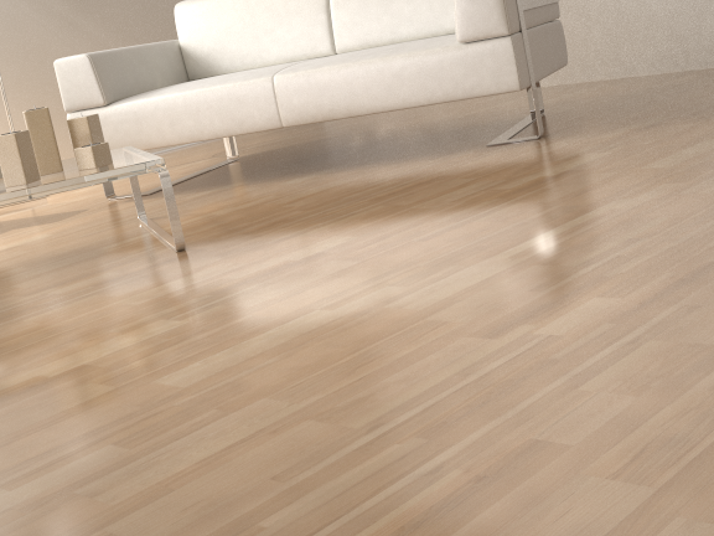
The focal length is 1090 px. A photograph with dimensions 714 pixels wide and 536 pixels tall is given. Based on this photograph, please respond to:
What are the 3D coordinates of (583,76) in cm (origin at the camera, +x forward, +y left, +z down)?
(543, -116, -98)

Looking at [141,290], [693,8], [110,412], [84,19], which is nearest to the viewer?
[110,412]

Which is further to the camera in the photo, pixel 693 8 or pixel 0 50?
pixel 0 50

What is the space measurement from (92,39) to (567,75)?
99.6 inches

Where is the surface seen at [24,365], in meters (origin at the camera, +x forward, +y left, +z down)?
(2.09, 0.61, 0.18)

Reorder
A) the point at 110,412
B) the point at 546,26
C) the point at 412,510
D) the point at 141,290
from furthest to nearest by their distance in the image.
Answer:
the point at 546,26
the point at 141,290
the point at 110,412
the point at 412,510

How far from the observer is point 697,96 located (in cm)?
400

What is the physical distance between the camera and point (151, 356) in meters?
1.96

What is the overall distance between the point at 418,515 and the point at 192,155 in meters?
4.65

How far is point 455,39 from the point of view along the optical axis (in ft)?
12.1

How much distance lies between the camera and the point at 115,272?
2.83m

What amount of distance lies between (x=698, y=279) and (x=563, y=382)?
44 centimetres

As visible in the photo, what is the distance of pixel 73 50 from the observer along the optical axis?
579cm

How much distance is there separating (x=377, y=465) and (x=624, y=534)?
355 mm

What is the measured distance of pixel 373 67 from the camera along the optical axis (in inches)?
145

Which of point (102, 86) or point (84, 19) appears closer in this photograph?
point (102, 86)

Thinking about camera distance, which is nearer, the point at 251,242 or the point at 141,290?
the point at 141,290

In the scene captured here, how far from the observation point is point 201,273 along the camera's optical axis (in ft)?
8.50

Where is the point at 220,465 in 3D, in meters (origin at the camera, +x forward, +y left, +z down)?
(1.39, 0.17, 0.24)

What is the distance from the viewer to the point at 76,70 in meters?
4.12

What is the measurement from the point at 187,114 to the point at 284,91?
1.31 ft

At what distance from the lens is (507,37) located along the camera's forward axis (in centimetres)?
350

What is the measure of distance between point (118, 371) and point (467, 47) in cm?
203
